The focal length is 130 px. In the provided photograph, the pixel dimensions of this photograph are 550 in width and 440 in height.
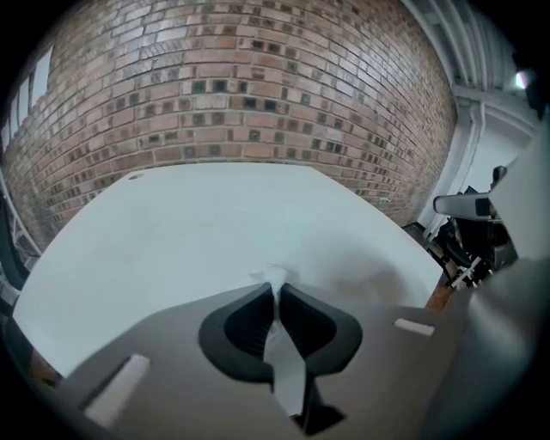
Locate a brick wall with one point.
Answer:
[258,94]

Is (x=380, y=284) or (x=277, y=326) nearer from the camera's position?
(x=277, y=326)

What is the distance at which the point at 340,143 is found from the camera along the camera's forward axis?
0.57 metres

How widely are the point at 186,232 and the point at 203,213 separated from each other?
0.05m

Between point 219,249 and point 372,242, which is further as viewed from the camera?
point 372,242

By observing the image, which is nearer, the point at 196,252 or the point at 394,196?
the point at 196,252

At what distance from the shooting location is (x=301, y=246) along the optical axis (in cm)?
16.3

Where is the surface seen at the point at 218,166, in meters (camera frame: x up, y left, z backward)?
(0.192, 0.202, -0.424)

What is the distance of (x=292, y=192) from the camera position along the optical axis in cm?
29.6

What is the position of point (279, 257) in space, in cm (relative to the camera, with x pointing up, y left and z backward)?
(-4.3, -0.5, -14.4)

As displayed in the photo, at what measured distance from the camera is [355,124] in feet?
1.69

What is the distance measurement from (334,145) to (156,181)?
0.74m

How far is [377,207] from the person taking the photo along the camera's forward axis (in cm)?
100.8

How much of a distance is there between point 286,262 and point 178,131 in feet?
1.86

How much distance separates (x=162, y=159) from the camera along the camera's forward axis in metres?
0.39

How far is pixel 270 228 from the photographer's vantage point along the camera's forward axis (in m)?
0.18

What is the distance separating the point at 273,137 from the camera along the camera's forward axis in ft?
1.57

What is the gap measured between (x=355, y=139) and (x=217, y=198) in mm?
752

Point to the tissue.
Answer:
(284,352)
